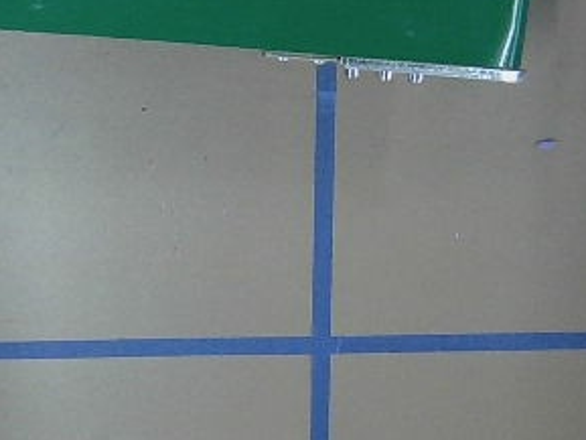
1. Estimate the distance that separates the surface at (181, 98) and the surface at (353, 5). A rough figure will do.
0.12 m
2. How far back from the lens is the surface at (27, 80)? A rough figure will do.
0.46 m
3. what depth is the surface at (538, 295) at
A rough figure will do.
0.52 m
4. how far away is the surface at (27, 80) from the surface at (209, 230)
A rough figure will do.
0.12 m
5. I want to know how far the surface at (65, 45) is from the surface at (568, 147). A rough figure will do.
0.26 m
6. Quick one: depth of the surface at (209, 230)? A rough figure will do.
0.49 m
